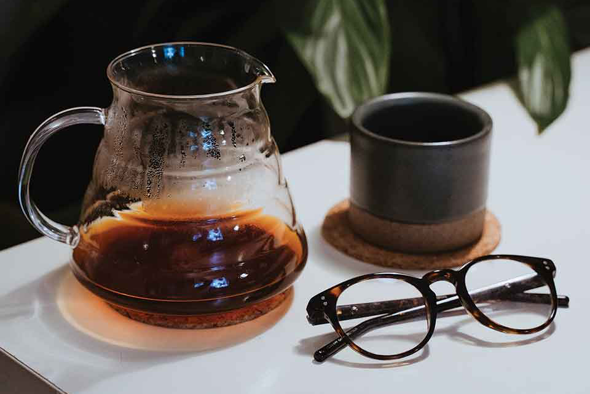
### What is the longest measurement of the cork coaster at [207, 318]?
approximately 9.5 cm

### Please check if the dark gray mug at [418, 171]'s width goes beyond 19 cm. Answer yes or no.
no

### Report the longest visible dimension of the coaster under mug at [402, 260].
approximately 10.1 cm

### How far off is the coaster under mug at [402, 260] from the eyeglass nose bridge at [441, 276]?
approximately 6.0 cm

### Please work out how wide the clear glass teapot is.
approximately 13.9 cm

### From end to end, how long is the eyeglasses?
approximately 13.5 cm

